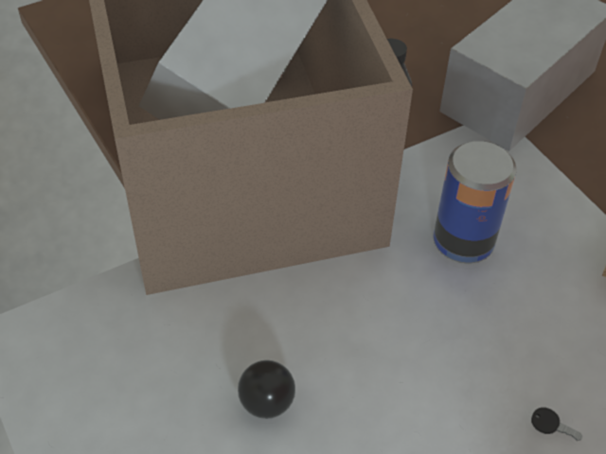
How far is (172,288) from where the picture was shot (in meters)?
0.906

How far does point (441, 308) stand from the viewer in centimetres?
89.7

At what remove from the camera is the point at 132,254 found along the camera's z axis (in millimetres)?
1886

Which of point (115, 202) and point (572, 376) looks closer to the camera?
point (572, 376)

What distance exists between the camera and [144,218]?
0.816 m

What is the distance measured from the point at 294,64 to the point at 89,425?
53.8 centimetres

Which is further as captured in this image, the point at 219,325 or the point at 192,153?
the point at 219,325

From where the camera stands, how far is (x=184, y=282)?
0.902 meters

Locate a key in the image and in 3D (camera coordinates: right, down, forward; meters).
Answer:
[551, 423], at (0.227, 0.179, 0.813)

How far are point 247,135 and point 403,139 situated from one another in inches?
5.99

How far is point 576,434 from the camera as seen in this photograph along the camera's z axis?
2.646ft

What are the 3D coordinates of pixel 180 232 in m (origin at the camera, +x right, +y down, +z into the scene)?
(-0.116, 0.005, 0.843)

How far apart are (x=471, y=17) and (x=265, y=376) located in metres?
0.653

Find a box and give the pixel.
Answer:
(522,65)

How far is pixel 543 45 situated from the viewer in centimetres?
101.7

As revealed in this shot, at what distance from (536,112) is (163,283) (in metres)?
0.479

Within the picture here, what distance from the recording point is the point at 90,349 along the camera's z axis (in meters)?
0.859

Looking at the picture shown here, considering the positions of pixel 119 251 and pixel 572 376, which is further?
pixel 119 251

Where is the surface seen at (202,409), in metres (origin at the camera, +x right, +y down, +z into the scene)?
(-0.093, 0.168, 0.820)
